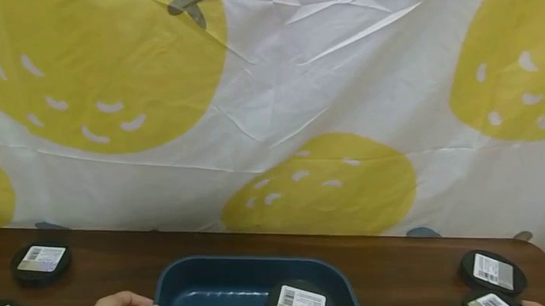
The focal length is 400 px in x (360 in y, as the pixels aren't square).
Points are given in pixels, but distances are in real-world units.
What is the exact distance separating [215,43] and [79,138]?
8.81 inches

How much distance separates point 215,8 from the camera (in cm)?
40.4

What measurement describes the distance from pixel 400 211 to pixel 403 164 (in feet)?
0.36

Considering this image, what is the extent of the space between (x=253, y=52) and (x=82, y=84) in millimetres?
202

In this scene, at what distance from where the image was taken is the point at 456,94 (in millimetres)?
552

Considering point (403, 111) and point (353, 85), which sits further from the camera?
point (403, 111)

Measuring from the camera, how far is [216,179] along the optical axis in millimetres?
562

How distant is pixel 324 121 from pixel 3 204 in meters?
0.50

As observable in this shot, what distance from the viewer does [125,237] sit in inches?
25.52

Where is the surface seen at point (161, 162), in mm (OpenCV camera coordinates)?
(-151, 15, 524)

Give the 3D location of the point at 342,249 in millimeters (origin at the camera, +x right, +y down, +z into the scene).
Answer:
(110, 173, 679)

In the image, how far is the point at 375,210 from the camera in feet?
2.15

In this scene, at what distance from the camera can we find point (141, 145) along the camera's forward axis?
1.635 ft

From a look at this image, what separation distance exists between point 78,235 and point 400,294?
1.663 feet

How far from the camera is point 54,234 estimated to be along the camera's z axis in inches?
24.79

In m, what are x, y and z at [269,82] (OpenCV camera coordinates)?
(-0.004, -0.093, 0.477)

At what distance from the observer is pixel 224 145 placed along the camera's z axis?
518mm

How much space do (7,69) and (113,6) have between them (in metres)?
0.16

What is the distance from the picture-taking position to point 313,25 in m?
0.44
